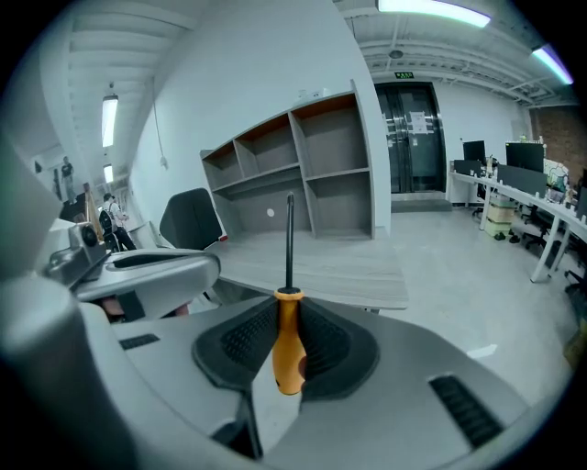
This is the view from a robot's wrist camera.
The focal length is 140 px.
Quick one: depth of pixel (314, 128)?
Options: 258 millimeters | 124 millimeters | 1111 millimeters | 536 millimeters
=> 536 millimeters
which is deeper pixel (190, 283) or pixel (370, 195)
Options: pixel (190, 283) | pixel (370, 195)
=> pixel (370, 195)
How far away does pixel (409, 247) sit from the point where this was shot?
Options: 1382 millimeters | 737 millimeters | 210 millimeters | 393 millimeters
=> 1382 millimeters
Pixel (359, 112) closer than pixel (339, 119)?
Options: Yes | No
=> Yes
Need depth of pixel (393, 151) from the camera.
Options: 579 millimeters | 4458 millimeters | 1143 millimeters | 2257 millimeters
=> 2257 millimeters
